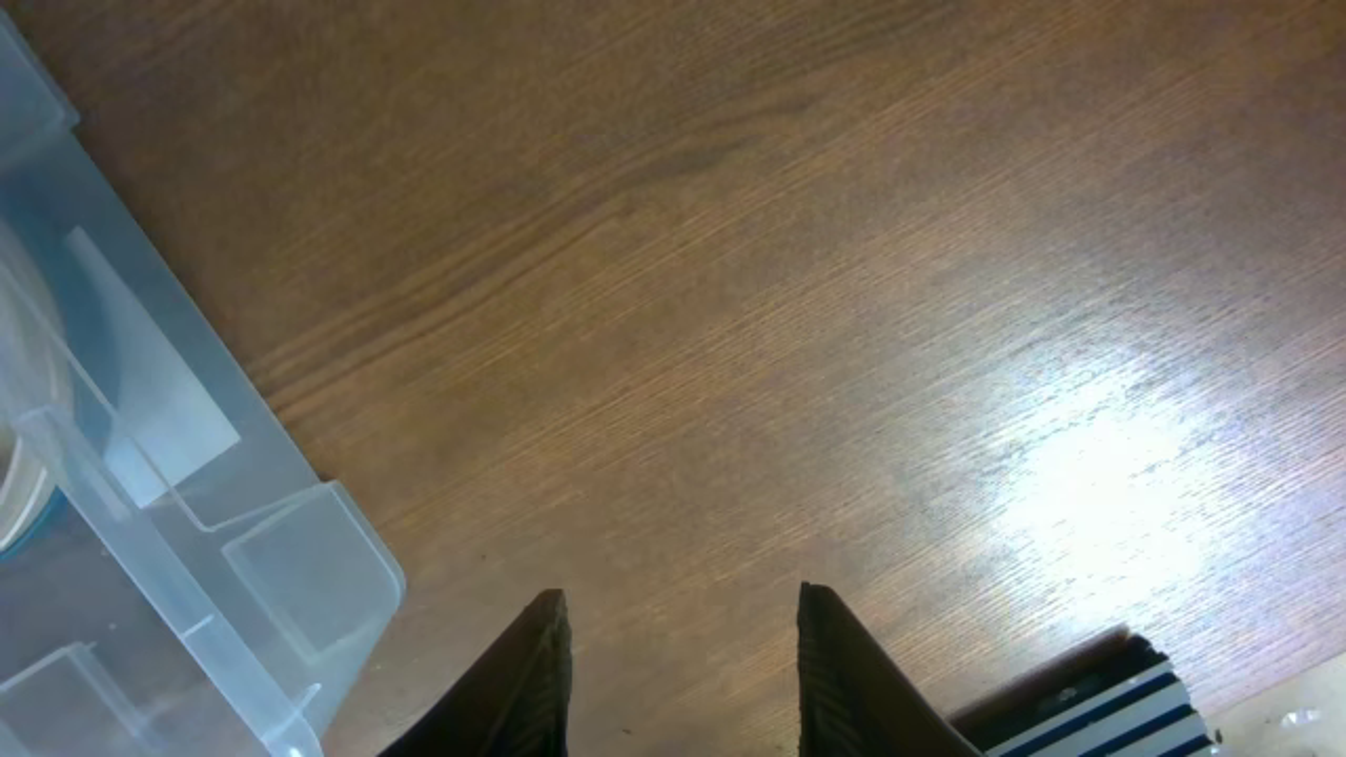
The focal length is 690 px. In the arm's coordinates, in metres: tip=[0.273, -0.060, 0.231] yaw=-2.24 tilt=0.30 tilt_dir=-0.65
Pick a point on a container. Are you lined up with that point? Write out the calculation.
Container: pixel (184, 623)
Going straight down, the gripper lands at: (673, 384)
Error right in the picture ~ -0.154 m
Error up in the picture ~ -0.060 m
Picture right, in the arm's axes = (cos(yaw), sin(yaw)) = (cos(-2.24), sin(-2.24)) = (-0.620, -0.784)
Picture up, in the arm's axes = (-sin(yaw), cos(yaw)) = (0.784, -0.620)
Move = error right * picture right + error up * picture up = -0.154 * (-0.620, -0.784) + (-0.060) * (0.784, -0.620) = (0.048, 0.158) m
New position = tip + move = (0.273, -0.060) + (0.048, 0.158) = (0.321, 0.098) m
Length of the move = sqrt(0.048**2 + 0.158**2) = 0.165 m
Lined up (within 0.02 m)? 0.165 >= 0.02, so no
